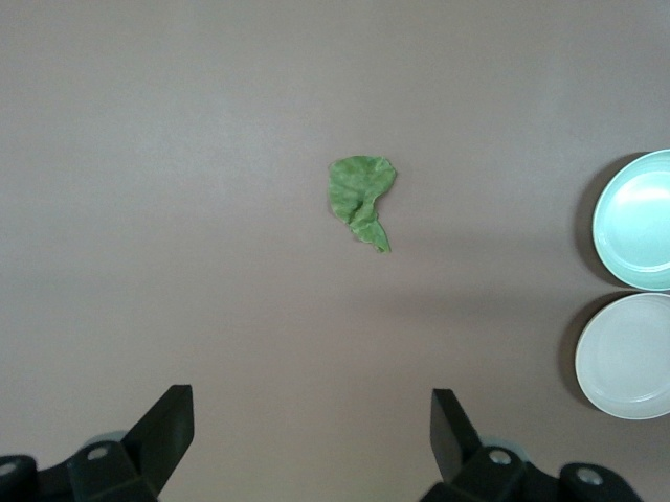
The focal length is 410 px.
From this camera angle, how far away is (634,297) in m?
0.58

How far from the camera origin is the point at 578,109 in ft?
1.85

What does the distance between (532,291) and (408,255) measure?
0.19 m

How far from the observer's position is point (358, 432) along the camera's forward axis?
0.65 m

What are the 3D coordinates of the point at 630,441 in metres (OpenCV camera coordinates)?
(0.466, 0.297, 0.641)

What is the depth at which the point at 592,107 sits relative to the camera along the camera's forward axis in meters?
0.56

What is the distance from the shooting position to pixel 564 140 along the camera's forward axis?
0.57m

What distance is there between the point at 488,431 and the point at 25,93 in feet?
2.83

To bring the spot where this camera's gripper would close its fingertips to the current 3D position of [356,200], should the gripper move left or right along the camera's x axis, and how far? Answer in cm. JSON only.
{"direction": "right", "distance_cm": 3.7}

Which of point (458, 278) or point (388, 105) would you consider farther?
point (458, 278)

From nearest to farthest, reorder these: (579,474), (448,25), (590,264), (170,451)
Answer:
1. (579,474)
2. (170,451)
3. (448,25)
4. (590,264)

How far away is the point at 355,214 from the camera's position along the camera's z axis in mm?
592

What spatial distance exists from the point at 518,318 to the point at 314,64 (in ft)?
1.57

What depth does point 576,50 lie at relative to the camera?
1.811 feet

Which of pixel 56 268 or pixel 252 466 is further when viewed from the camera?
pixel 252 466

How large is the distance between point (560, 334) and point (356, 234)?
0.35m

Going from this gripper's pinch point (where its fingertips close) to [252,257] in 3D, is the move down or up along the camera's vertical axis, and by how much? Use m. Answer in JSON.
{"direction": "up", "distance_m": 0.059}

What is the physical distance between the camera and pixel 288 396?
2.110 ft

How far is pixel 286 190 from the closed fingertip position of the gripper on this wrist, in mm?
460

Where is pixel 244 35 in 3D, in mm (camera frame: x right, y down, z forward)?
(-130, -306, 559)

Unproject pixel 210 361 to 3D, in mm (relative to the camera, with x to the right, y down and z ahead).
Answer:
(-200, 167, 637)

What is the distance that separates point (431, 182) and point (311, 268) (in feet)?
0.71

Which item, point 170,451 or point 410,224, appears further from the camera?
point 410,224

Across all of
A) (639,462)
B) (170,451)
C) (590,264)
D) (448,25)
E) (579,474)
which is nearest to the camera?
(579,474)

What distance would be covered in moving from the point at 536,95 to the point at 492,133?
78mm

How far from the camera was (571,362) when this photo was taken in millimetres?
623

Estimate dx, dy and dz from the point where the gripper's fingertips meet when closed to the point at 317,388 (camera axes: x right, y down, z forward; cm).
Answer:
(-2.2, 14.8, 47.5)
